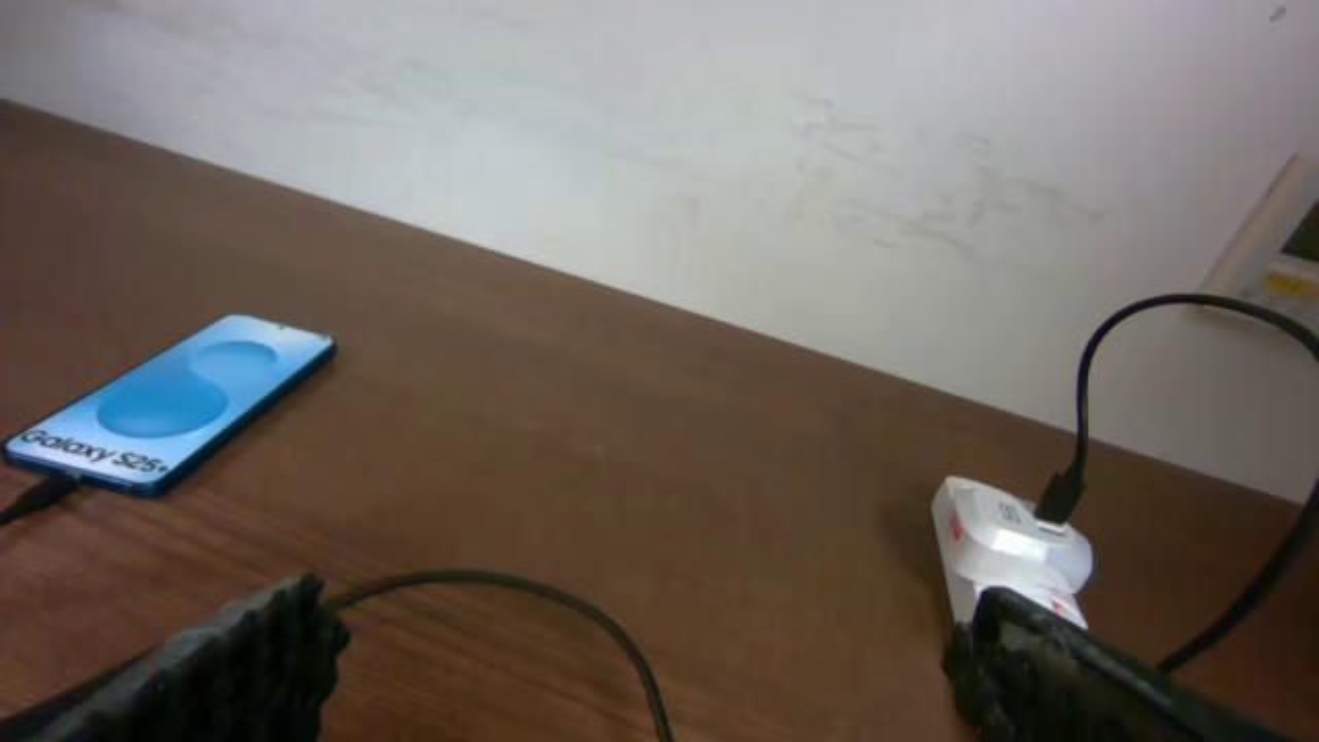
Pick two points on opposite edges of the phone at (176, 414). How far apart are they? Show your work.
Actual size ~ 15.4 cm
Opposite edges: (73, 473), (319, 334)
Apparent size = sqrt((319 - 73)**2 + (473 - 334)**2) = 283 px
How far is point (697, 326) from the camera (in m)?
0.61
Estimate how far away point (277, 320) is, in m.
0.45
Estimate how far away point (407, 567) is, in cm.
30.3
